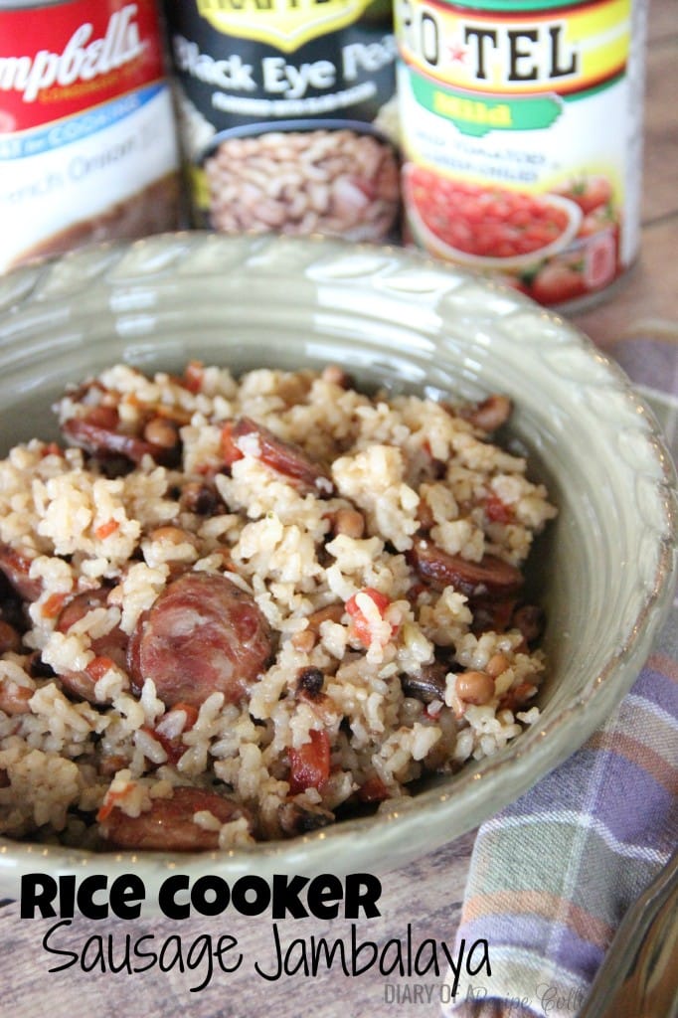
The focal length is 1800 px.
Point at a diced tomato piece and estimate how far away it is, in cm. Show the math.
Position in the image: (361, 617)
Endpoints: (357, 638), (373, 587)
Span in pixels = sqrt((373 - 357)^2 + (638 - 587)^2) = 53 px
Real span ≈ 1.2 cm
Distance = focal length * real span / span in pixels = 1800 * 1.2 / 53 = 40.8 cm
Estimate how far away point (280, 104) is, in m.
0.515
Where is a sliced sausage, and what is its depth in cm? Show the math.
Position in the image: (170, 822)
Endpoints: (102, 835), (243, 809)
Span in pixels = sqrt((243 - 102)^2 + (835 - 809)^2) = 143 px
Real span ≈ 3.0 cm
Distance = focal length * real span / span in pixels = 1800 * 3.0 / 143 = 37.8 cm
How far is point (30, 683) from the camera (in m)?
0.409
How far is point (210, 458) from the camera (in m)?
0.449
